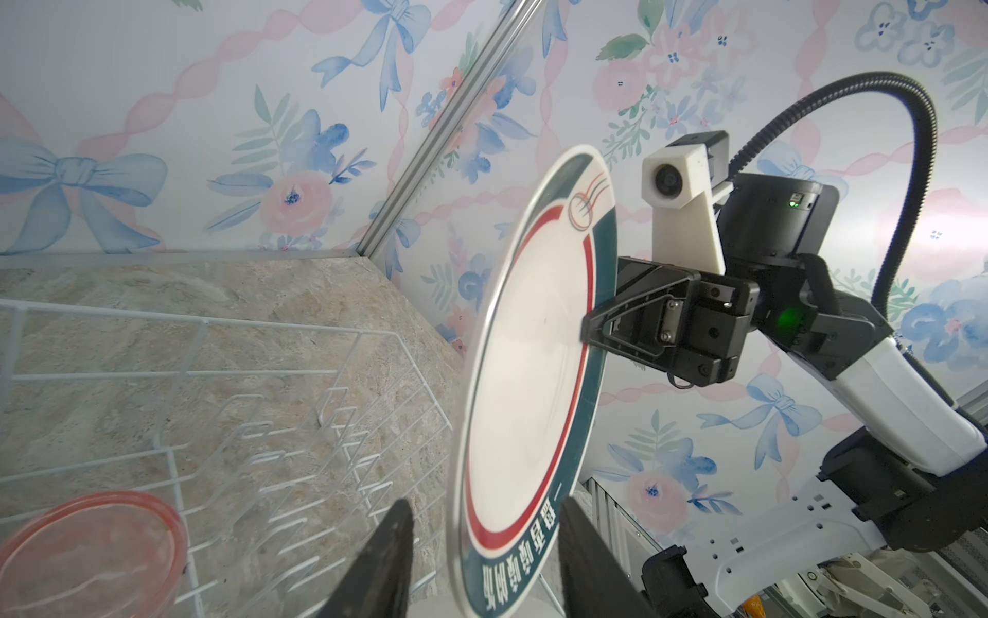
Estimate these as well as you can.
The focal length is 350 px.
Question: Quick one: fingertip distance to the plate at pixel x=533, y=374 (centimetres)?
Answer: 8.0

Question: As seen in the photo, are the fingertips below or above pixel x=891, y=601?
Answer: above

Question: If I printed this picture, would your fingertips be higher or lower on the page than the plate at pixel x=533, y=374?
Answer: lower

